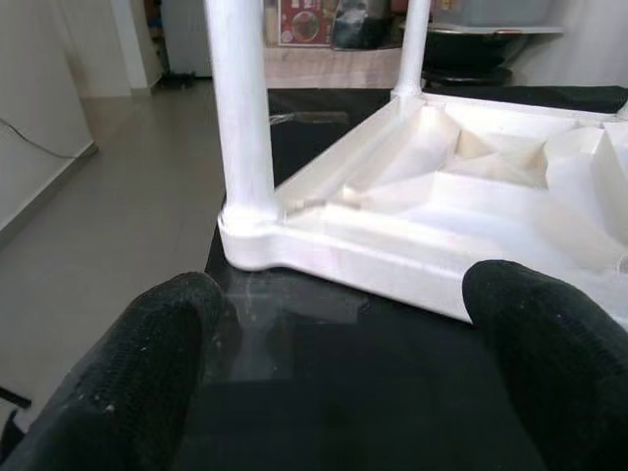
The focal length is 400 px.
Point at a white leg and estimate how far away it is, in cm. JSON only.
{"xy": [236, 39], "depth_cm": 21.9}
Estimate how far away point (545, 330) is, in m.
0.071
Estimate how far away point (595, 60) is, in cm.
88.0
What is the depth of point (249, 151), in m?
0.251
